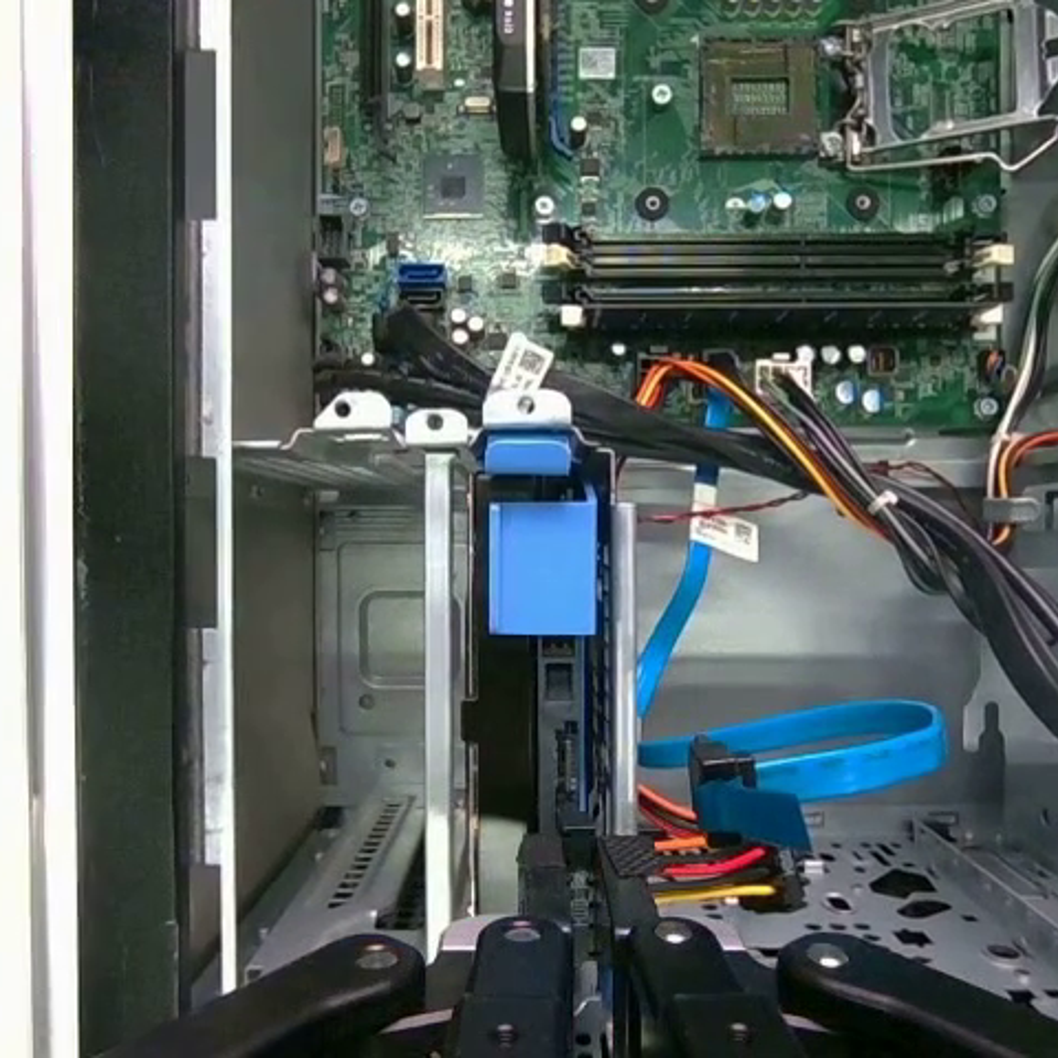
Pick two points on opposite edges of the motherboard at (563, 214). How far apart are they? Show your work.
Actual size ~ 24.4 cm
Endpoints: (322, 214), (1003, 214)
Size in pixels = 1003 - 322 = 681 px
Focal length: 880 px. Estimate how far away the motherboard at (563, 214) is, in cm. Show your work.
Depth = focal length * actual size / size in pixels = 880 * 24.4 / 681 = 31.5 cm
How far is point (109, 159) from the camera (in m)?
0.16
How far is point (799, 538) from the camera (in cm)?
33.1
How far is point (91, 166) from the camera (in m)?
0.16
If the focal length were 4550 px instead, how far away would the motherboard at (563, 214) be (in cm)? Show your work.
Depth = focal length * actual size / size in pixels = 4550 * 24.4 / 681 = 163.0 cm
